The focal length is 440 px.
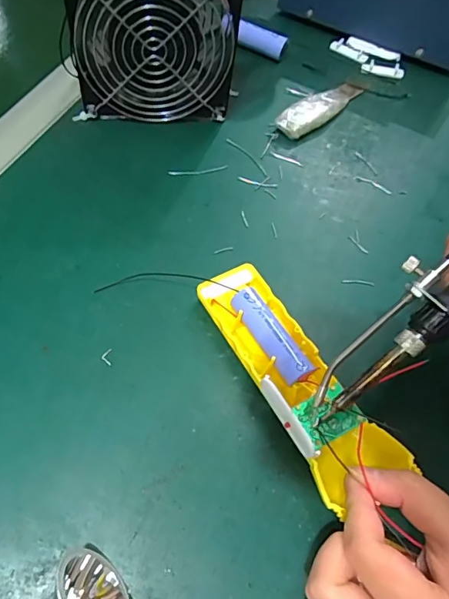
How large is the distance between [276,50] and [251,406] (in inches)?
13.19

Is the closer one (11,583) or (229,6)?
(11,583)

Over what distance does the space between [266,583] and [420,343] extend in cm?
14.7

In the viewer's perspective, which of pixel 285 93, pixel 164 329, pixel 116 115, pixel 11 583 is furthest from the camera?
pixel 285 93

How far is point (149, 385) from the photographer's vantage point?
0.272 meters

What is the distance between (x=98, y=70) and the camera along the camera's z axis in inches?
13.53

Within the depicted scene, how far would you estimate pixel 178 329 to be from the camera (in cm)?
29.5

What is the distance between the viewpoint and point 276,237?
0.339m

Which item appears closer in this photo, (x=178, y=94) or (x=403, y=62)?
(x=178, y=94)

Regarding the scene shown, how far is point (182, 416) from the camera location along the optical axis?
265 mm

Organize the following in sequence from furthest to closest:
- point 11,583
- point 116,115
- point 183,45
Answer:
point 116,115, point 183,45, point 11,583

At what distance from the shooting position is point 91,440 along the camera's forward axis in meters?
0.250

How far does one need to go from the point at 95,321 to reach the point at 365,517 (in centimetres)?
19.4

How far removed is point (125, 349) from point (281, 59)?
0.320m

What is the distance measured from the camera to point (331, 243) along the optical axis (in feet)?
1.121

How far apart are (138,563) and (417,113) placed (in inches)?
16.43

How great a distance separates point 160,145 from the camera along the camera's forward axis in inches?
14.59

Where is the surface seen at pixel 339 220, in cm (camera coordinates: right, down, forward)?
(8.4, -5.7, 35.5)

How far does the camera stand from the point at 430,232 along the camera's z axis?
353 mm

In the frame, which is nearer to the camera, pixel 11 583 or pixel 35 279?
pixel 11 583

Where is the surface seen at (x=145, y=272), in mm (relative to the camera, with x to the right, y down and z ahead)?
(-59, -17, 312)

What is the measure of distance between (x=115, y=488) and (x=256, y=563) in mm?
87

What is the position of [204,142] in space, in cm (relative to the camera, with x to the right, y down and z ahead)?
(-2.0, -12.9, 38.1)
